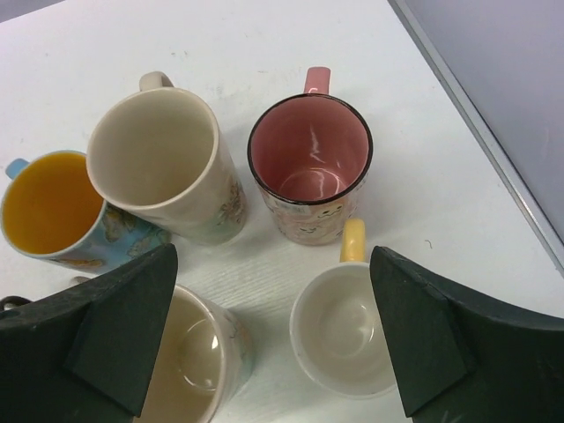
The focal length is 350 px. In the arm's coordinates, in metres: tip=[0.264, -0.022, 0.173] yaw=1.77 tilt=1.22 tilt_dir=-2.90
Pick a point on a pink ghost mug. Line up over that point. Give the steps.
Pink ghost mug: at (310, 143)
Going straight down, the gripper lands at: (300, 296)
Offset right in the image ≈ 0.015 m
Offset up in the image ≈ 0.125 m
Image right, in the arm's axes = (cos(yaw), sin(yaw)) = (cos(1.77), sin(1.77)) = (-0.198, 0.980)
Image up, in the arm's axes = (-sin(yaw), cos(yaw)) = (-0.980, -0.198)
Move = offset right × image right + offset up × image up = 0.015 × (-0.198, 0.980) + 0.125 × (-0.980, -0.198) = (-0.125, -0.010) m
Target = tip + move = (0.264, -0.022) + (-0.125, -0.010) = (0.139, -0.032) m
Length of the move = √((-0.125)² + (-0.010)²) = 0.125 m
Lined up already (within 0.02 m)? 0.125 ≥ 0.02, so no
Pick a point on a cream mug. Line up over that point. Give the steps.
Cream mug: at (159, 162)
Going straight down, the gripper lands at: (300, 296)
Offset right in the image ≈ -0.113 m
Offset up in the image ≈ 0.106 m
Image right, in the arm's axes = (cos(yaw), sin(yaw)) = (cos(1.77), sin(1.77)) = (-0.198, 0.980)
Image up, in the arm's axes = (-sin(yaw), cos(yaw)) = (-0.980, -0.198)
Move = offset right × image right + offset up × image up = -0.113 × (-0.198, 0.980) + 0.106 × (-0.980, -0.198) = (-0.082, -0.132) m
Target = tip + move = (0.264, -0.022) + (-0.082, -0.132) = (0.182, -0.154) m
Length of the move = √((-0.082)² + (-0.132)²) = 0.155 m
Lined up already (within 0.02 m)? 0.155 ≥ 0.02, so no
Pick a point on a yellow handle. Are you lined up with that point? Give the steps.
Yellow handle: at (353, 248)
Going straight down, the gripper lands at: (300, 296)
Offset right in the image ≈ 0.042 m
Offset up in the image ≈ 0.023 m
Image right, in the arm's axes = (cos(yaw), sin(yaw)) = (cos(1.77), sin(1.77)) = (-0.198, 0.980)
Image up, in the arm's axes = (-sin(yaw), cos(yaw)) = (-0.980, -0.198)
Move = offset right × image right + offset up × image up = 0.042 × (-0.198, 0.980) + 0.023 × (-0.980, -0.198) = (-0.031, 0.037) m
Target = tip + move = (0.264, -0.022) + (-0.031, 0.037) = (0.233, 0.015) m
Length of the move = √((-0.031)² + 0.037²) = 0.048 m
Lined up (within 0.02 m)? 0.048 ≥ 0.02, so no
